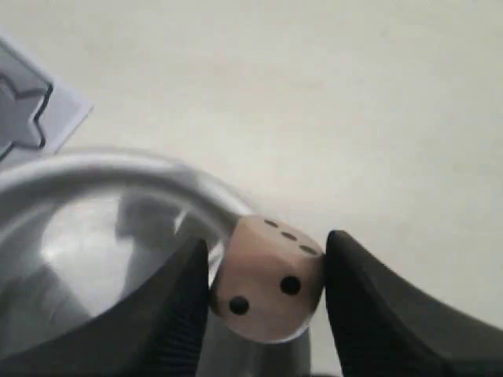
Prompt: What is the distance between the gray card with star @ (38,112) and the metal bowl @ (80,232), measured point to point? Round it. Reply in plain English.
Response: The distance is about 0.06 m.

